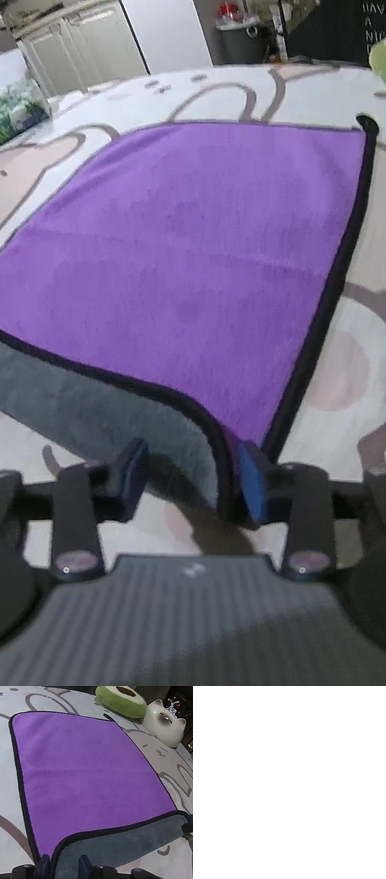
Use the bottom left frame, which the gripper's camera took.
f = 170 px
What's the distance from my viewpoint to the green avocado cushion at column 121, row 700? Approximately 47.7 centimetres.
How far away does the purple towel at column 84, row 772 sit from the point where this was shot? Approximately 26.0 centimetres.
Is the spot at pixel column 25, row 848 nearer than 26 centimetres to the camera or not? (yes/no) Yes.
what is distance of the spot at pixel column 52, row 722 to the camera Approximately 32.3 centimetres.
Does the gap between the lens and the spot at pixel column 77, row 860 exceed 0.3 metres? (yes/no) No.
